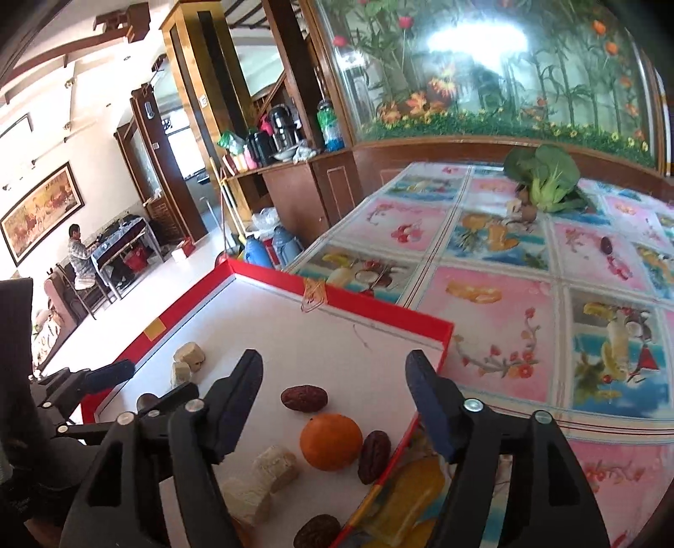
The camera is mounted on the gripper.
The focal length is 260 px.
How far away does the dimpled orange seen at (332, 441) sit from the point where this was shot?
11.3 cm

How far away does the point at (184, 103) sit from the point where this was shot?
151.6 cm

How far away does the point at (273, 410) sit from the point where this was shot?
16.2 cm

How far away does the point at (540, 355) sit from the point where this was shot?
14.1 cm

